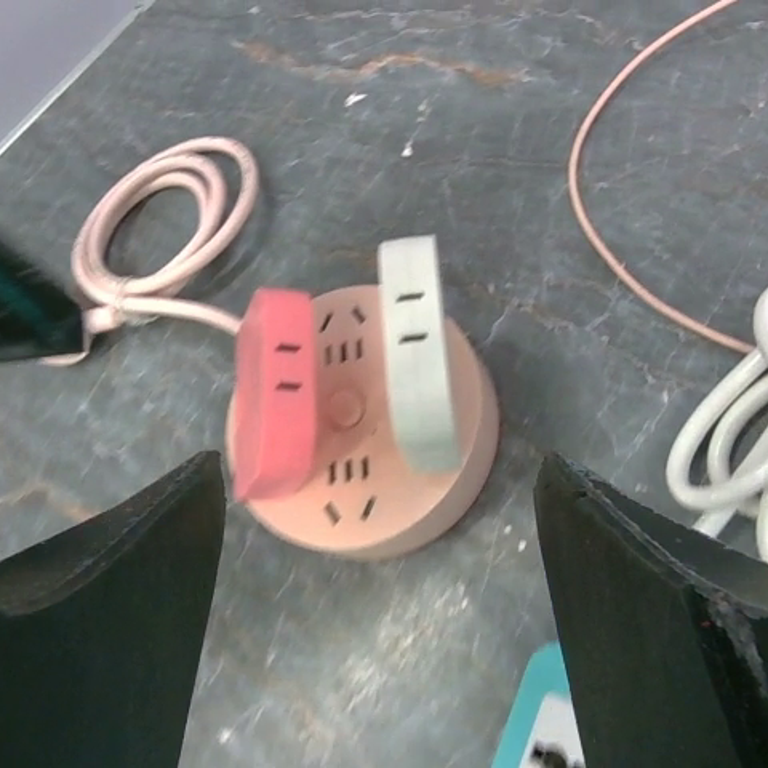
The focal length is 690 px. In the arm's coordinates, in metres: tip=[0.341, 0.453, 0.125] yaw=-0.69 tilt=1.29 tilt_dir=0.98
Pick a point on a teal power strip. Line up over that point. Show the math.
Teal power strip: at (543, 688)
Going straight down, the gripper lands at: (484, 544)
Offset right in the picture: about 0.021 m
Offset up in the picture: about -0.047 m
Picture right, in the arm's axes = (cos(yaw), sin(yaw)) = (cos(-0.69), sin(-0.69)) = (0.771, -0.637)
Picture up, in the arm's axes = (-sin(yaw), cos(yaw)) = (0.637, 0.771)
Move = offset right * picture right + offset up * picture up = 0.021 * (0.771, -0.637) + (-0.047) * (0.637, 0.771) = (-0.014, -0.050) m
Goal = tip + move = (0.341, 0.453) + (-0.014, -0.050) = (0.327, 0.403) m
Length of the move = sqrt((-0.014)^2 + (-0.050)^2) = 0.052 m
Already lined up (within 0.02 m)? 0.052 >= 0.02, so no
